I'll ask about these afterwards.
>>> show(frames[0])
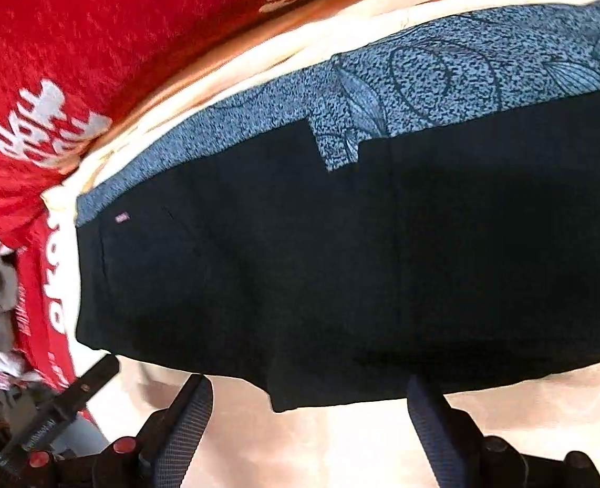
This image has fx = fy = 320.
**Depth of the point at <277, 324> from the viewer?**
Approximately 19.9 centimetres.

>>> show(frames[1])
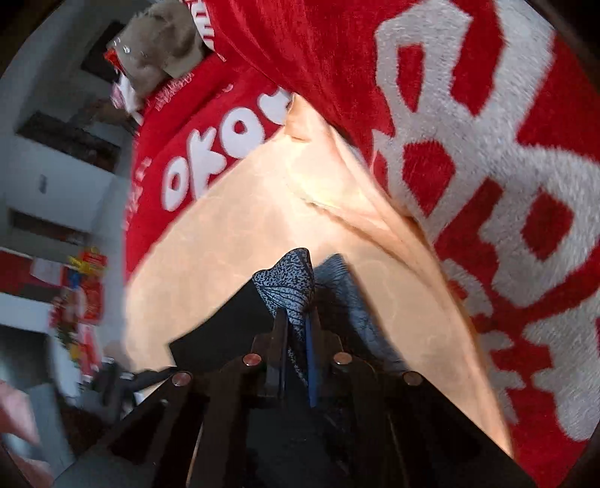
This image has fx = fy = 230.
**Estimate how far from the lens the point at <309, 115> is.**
Its depth is about 22.8 centimetres.

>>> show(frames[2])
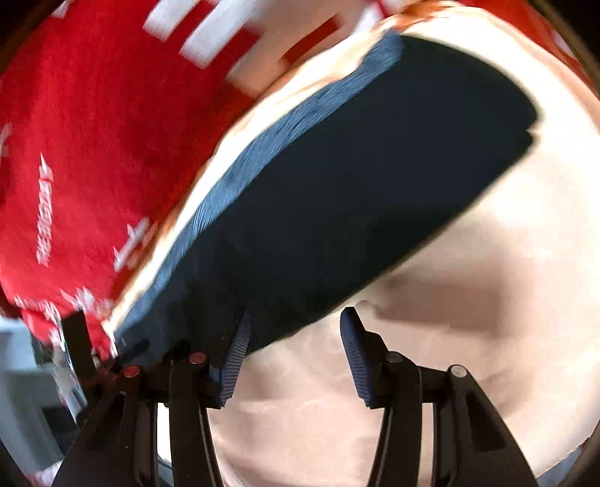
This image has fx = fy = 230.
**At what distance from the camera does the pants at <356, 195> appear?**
That's 14.0 centimetres.

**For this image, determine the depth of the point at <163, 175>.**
23.1 centimetres, roughly.

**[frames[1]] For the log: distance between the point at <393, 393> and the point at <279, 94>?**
They're about 39.4 centimetres apart.

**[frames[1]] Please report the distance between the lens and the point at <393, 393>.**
Roughly 6.3 centimetres from the viewpoint.

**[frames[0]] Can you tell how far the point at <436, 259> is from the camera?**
Somewhere near 14.3 centimetres.

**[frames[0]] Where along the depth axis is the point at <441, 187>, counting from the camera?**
14.0 centimetres.

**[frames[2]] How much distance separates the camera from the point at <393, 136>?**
Depth: 12.6 centimetres.

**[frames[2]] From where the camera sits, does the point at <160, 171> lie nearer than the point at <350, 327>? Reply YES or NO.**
NO

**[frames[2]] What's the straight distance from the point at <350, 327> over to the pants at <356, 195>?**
About 8.2 centimetres, straight-line.

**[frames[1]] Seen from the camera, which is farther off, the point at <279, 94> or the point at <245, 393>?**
That would be the point at <279, 94>.

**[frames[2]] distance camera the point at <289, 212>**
Roughly 16.7 centimetres.

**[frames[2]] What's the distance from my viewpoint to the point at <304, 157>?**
16.0 centimetres.

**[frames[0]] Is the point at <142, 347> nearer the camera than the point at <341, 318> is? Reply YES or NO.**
NO

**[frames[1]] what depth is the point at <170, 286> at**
Close to 28.1 centimetres.

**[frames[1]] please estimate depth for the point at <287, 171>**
Estimated at 24.7 centimetres.

